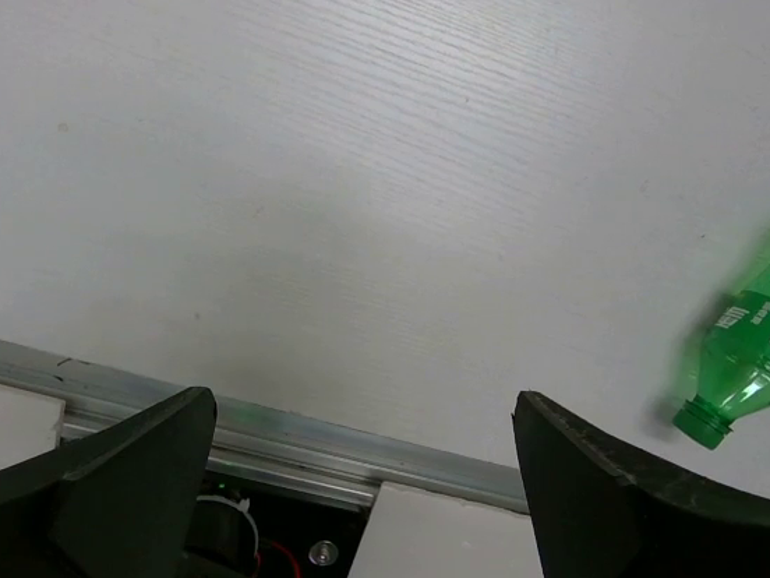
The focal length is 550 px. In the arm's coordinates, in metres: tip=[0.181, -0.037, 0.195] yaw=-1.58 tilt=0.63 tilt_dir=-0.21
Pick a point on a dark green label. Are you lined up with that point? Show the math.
Dark green label: pixel (759, 328)
Spot straight below the gripper: (330, 287)
Gap right in the picture ≈ 0.245 m
Gap up in the picture ≈ -0.021 m
Picture right, in the arm's axes = (cos(yaw), sin(yaw)) = (cos(-1.58), sin(-1.58)) = (-0.009, -1.000)
Picture up, in the arm's axes = (-sin(yaw), cos(yaw)) = (1.000, -0.009)
Move = gap right * picture right + gap up * picture up = 0.245 * (-0.009, -1.000) + (-0.021) * (1.000, -0.009) = (-0.023, -0.245) m
Goal = tip + move = (0.181, -0.037) + (-0.023, -0.245) = (0.158, -0.282) m
Distance to move = sqrt((-0.023)^2 + (-0.245)^2) = 0.246 m
Lined up (within 0.02 m)? 0.246 >= 0.02, so no
